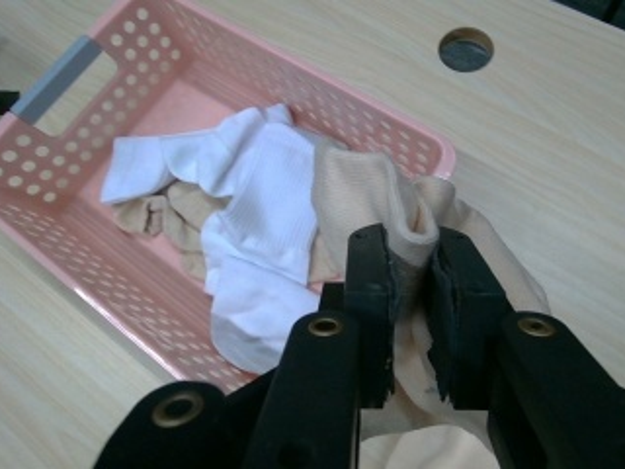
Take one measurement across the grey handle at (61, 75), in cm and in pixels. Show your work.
Actual span ≈ 7.8 cm
Opposite edges: (21, 117), (94, 41)
Span in pixels = √((94 - 21)² + (117 - 41)²) = 105 px
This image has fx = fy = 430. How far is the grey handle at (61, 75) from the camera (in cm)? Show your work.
Depth = focal length · actual span / span in pixels = 430 · 7.8 / 105 = 31.9 cm
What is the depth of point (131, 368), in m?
0.330
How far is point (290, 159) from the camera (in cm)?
34.2
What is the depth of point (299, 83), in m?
0.315
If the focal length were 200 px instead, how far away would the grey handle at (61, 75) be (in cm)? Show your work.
Depth = focal length · actual span / span in pixels = 200 · 7.8 / 105 = 14.9 cm
